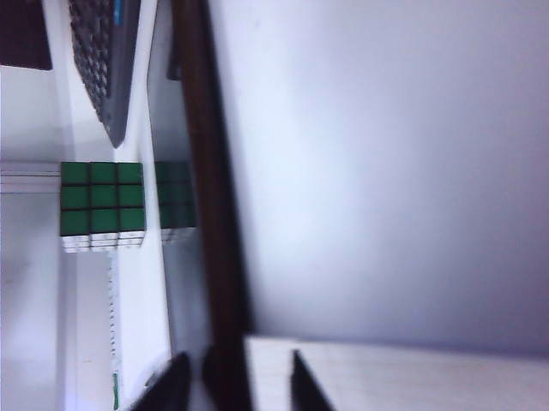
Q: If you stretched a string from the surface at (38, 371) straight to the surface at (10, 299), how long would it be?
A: 15.0 centimetres
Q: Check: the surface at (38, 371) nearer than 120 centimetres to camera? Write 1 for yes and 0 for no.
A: 1
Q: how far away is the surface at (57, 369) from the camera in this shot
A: 72.8 centimetres
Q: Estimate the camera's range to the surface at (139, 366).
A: 41.5 centimetres
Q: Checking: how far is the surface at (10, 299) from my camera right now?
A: 76.5 centimetres
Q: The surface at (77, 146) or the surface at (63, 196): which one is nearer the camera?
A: the surface at (63, 196)
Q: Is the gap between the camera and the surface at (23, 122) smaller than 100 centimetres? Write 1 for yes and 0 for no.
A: 1
